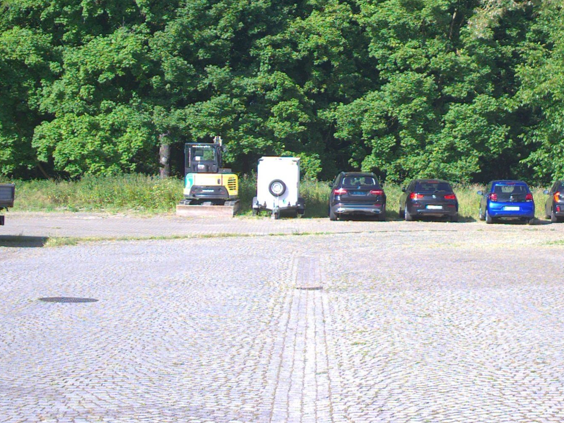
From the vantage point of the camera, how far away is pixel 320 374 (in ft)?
38.8

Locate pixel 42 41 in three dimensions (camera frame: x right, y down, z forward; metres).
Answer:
(-10.22, -7.21, 61.98)

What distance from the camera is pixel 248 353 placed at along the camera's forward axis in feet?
42.8

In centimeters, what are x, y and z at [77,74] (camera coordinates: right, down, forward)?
(-871, -581, 6182)

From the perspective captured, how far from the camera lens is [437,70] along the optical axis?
7348 cm

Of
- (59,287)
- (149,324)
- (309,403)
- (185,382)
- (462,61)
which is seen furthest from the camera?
(462,61)

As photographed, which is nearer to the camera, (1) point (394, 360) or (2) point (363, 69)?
(1) point (394, 360)

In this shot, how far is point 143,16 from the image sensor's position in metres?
61.6

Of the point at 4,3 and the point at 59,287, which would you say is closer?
the point at 59,287

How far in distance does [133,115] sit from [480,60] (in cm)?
1470

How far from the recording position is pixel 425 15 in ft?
198

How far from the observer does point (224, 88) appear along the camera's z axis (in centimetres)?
6312

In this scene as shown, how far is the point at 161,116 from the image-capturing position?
195 ft

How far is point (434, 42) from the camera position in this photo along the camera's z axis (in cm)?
6114

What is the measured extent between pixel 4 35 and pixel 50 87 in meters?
2.92

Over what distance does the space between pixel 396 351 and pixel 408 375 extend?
5.15ft

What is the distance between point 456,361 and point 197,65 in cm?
4863

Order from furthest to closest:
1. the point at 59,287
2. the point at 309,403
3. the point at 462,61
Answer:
the point at 462,61
the point at 59,287
the point at 309,403

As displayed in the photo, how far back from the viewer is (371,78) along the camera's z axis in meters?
65.7

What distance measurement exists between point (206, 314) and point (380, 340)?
9.68 ft

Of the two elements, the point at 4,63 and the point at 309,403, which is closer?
the point at 309,403

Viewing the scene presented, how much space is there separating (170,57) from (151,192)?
8.60 m

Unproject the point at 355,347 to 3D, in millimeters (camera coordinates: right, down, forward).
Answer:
(694, 1265, 13611)
